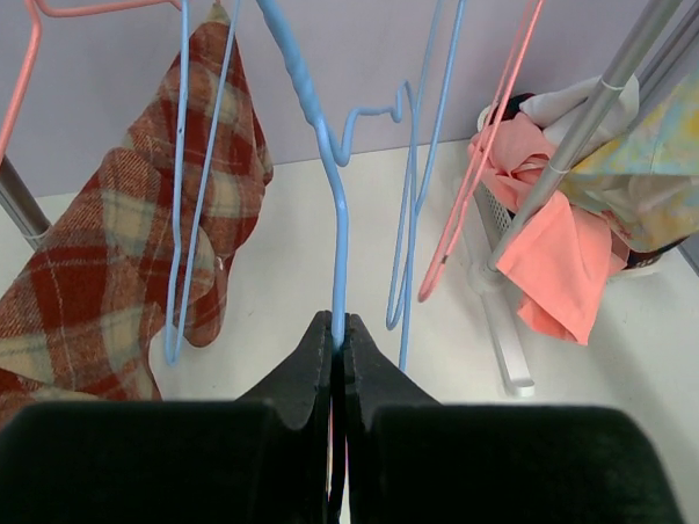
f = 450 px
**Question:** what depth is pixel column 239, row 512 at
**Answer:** I'd say 3.0 cm.

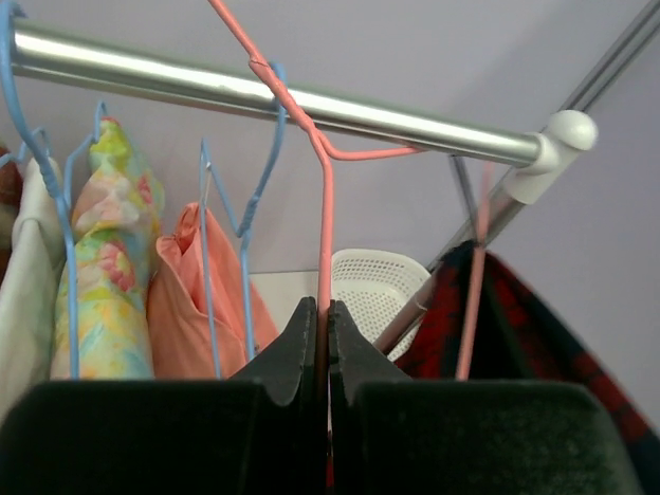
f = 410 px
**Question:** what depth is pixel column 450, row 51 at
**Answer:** I'd say 55.4 cm.

